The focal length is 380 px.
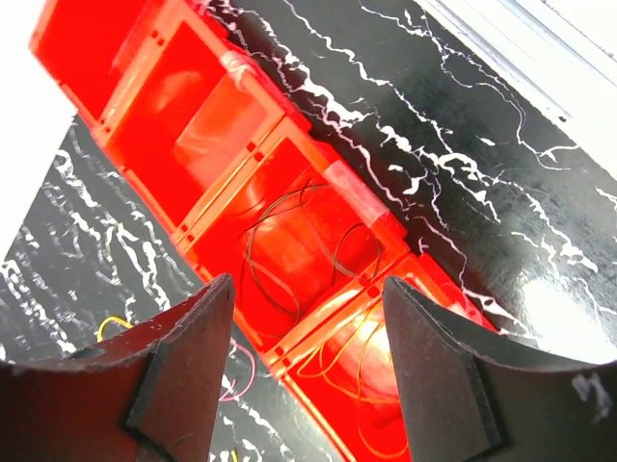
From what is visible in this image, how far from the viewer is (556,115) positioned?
255 millimetres

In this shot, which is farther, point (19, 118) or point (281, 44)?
point (19, 118)

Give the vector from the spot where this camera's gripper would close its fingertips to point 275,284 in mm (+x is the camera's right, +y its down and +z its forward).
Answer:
(-34, 28, 212)

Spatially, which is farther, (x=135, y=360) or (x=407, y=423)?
(x=407, y=423)

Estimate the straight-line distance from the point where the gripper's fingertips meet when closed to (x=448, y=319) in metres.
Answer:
0.06

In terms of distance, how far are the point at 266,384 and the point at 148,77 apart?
0.30 meters

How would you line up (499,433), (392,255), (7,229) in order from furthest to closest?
1. (7,229)
2. (392,255)
3. (499,433)

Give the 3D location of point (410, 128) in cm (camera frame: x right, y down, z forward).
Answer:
(7.6, -8.3, 29.4)

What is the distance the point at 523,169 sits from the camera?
0.27 m

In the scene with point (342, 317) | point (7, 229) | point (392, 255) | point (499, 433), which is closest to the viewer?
point (499, 433)

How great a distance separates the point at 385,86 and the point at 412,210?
0.10 m

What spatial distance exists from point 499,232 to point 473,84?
0.362 ft

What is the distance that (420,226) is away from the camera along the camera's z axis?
30.2 cm

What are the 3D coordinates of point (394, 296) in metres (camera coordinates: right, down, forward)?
(0.028, 0.021, 0.130)

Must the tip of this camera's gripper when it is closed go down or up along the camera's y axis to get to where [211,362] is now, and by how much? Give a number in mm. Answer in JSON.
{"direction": "down", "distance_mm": 20}

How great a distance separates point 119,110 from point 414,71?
0.24 m

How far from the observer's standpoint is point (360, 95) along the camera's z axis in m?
0.31

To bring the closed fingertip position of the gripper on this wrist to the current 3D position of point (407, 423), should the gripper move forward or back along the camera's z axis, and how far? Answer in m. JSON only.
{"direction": "back", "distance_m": 0.034}

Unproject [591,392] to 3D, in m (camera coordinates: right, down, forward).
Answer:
(0.033, 0.018, 0.044)

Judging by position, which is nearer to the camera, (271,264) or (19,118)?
(271,264)

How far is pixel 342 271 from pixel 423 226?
0.08m

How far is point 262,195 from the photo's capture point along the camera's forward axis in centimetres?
31.3

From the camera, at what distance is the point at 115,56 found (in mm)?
396

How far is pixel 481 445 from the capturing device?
0.07 metres

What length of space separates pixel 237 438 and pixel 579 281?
365 millimetres

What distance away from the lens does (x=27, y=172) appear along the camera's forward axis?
460 mm

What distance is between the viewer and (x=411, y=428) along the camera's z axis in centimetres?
11.0
